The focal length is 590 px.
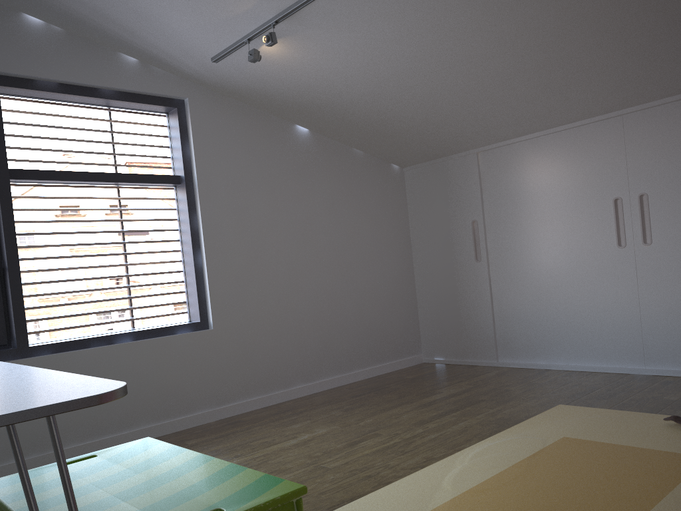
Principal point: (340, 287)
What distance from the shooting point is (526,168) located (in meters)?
4.44

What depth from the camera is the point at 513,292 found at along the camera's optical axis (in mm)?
4625

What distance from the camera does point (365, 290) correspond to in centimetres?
489

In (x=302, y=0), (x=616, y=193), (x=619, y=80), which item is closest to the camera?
(x=302, y=0)

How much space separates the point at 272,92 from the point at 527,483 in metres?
2.93

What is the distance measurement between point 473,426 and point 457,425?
0.10m

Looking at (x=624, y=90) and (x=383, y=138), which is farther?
(x=383, y=138)

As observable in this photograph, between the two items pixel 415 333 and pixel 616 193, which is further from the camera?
pixel 415 333

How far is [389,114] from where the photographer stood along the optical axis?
165 inches

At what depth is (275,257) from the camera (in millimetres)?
4281

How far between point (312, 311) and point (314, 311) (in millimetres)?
26

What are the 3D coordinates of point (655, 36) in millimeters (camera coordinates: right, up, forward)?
(1627, 1296, 3043)

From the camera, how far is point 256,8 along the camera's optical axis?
3029 mm

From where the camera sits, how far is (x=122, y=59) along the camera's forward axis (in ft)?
11.7

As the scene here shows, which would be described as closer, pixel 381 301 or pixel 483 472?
pixel 483 472

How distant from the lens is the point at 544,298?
444 cm

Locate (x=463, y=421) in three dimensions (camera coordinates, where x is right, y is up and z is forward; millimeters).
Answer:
(675, -735, 3241)

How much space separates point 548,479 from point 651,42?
234 cm

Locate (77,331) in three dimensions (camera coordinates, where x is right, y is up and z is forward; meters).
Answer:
(-1.56, -0.26, 3.49)

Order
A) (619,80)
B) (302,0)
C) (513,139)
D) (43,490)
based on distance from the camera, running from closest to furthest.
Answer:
(43,490), (302,0), (619,80), (513,139)

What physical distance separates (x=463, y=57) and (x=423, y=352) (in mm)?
2733

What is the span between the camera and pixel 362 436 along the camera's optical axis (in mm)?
3157

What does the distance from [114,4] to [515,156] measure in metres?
2.93
